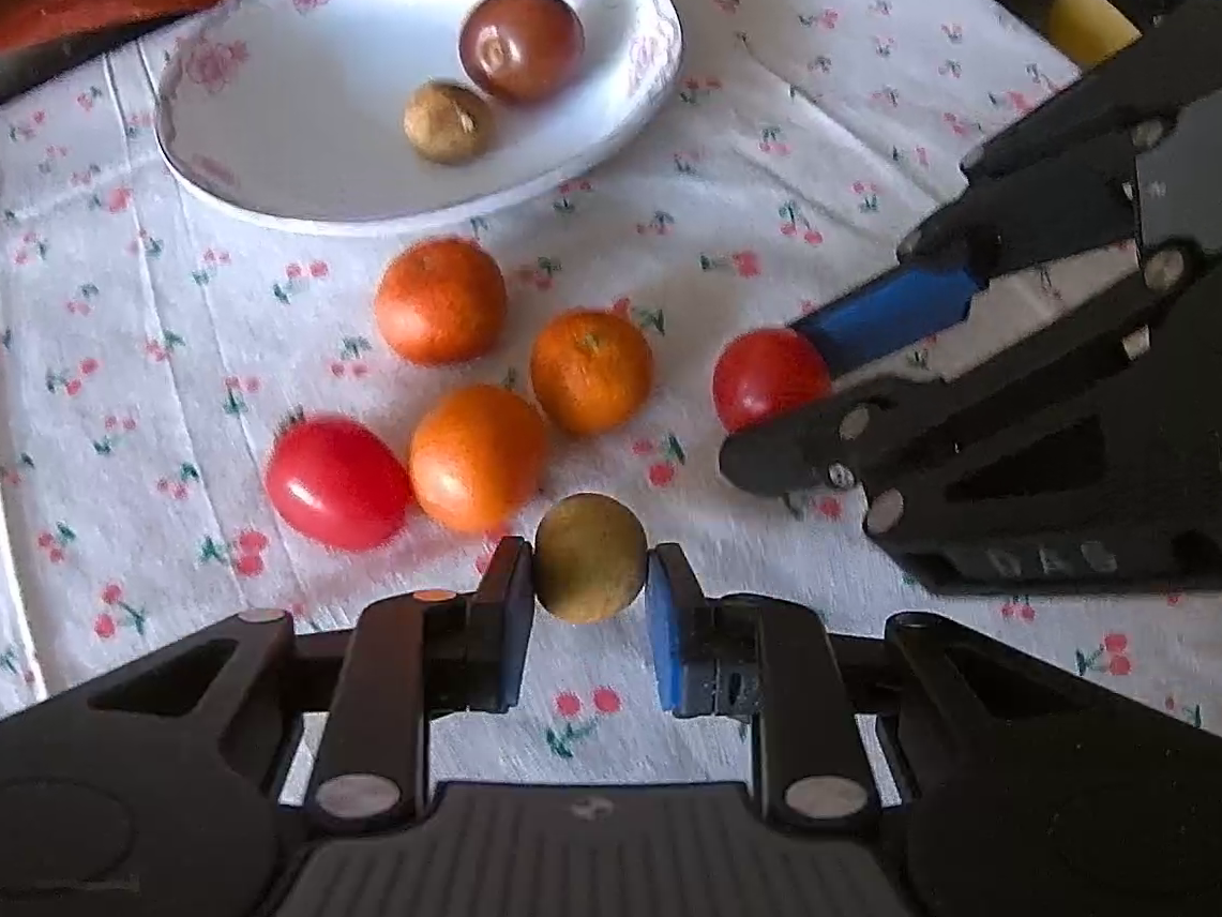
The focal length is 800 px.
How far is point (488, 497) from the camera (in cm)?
16.8
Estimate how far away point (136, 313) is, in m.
0.221
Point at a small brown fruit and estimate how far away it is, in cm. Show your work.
Pixel: (449, 121)
Edges: (417, 153), (476, 94)
Size in pixels = √((476 - 417)² + (153 - 94)²) = 83 px
Real size ≈ 2.6 cm
Depth = focal length · real size / size in pixels = 800 · 2.6 / 83 = 25.1 cm
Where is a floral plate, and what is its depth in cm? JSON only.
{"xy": [265, 167], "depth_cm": 24.2}
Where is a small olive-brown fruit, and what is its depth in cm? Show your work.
Pixel: (591, 558)
Edges: (591, 493), (591, 624)
Size in pixels = 624 - 493 = 131 px
Real size ≈ 2.5 cm
Depth = focal length · real size / size in pixels = 800 · 2.5 / 131 = 15.3 cm
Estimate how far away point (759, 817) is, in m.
0.057
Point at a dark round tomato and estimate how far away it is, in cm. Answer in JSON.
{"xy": [522, 44], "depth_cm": 23.8}
